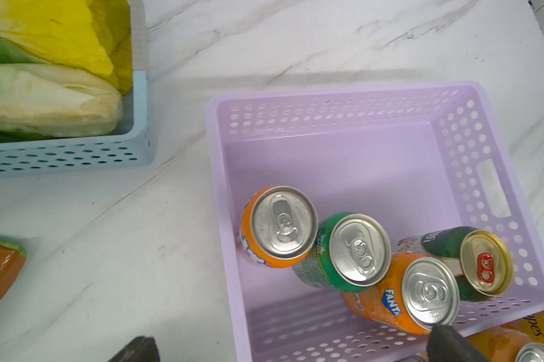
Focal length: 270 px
**Question:** Is the gripper pointing at the corner orange can located at (278, 225) tightly enough, meaning within 10 mm?
**Answer:** No

**Question:** Estimate the distance between the fingertips and the bright green can located at (345, 263). No need to be exact.
**Answer:** Approximately 131 mm

**Question:** what's the forward distance to the corner orange can located at (278, 225) from the fingertips along the approach axis
No need to be exact.
**Answer:** Approximately 114 mm

